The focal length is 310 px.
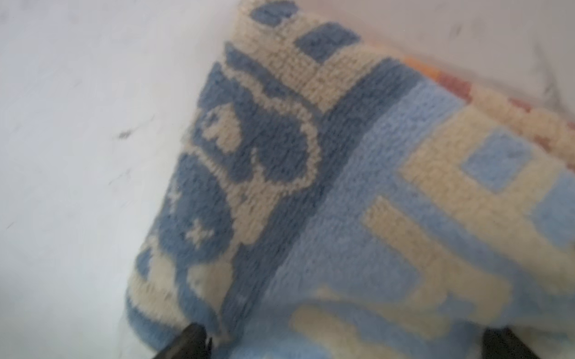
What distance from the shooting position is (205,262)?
10.0cm

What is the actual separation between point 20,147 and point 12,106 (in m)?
0.018

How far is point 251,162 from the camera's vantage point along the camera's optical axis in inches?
3.57

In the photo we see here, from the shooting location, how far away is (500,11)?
0.079 m

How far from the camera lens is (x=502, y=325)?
0.076 metres

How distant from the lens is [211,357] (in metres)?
0.105

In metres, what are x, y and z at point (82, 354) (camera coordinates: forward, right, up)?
(0.171, -0.094, -0.077)

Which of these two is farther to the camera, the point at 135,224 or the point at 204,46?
the point at 135,224

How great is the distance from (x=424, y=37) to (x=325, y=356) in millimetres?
96

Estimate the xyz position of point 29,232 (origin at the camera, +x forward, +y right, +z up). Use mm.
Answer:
(172, -118, -22)

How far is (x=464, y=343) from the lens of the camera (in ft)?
0.275

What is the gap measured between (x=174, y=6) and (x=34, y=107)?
8.3cm

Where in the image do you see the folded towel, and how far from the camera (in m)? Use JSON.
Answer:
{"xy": [382, 187], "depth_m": 0.078}

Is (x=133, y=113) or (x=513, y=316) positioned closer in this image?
(x=513, y=316)

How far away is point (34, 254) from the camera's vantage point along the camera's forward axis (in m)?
0.173

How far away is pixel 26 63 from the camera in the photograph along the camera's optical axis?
0.519ft

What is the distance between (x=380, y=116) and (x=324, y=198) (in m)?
0.025

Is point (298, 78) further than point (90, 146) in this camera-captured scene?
No
